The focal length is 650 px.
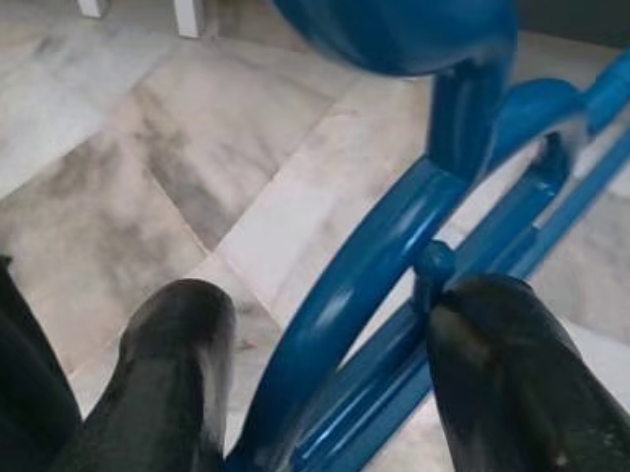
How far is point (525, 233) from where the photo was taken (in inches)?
5.26

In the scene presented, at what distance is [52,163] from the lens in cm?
99.3

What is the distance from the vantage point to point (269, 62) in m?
1.125

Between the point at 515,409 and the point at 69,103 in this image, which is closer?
the point at 515,409

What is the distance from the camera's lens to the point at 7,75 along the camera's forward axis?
3.591 feet

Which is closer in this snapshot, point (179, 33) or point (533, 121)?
point (533, 121)

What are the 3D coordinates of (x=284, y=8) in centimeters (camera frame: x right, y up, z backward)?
(-0.3, 2.2, -6.6)

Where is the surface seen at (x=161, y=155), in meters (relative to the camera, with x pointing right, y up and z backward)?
(-0.237, 0.122, -1.005)

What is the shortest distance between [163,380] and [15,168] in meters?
1.025

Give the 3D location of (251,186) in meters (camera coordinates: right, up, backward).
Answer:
(-0.096, 0.072, -0.979)

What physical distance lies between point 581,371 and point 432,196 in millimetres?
29

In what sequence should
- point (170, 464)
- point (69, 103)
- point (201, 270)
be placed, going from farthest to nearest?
point (69, 103), point (201, 270), point (170, 464)

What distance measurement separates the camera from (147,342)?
0.263ft

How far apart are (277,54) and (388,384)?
42.37 inches

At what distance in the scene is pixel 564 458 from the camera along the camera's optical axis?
0.060 meters

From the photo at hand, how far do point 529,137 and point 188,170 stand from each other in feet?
3.025

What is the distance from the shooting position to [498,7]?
7.3 centimetres

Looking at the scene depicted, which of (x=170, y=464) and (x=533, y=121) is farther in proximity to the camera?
(x=533, y=121)

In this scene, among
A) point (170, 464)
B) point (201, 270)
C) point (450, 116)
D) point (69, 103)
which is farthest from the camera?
point (69, 103)

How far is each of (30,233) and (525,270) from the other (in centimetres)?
90.1

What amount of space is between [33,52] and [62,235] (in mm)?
395

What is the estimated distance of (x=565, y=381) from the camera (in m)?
0.070

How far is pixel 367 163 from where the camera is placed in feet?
3.346
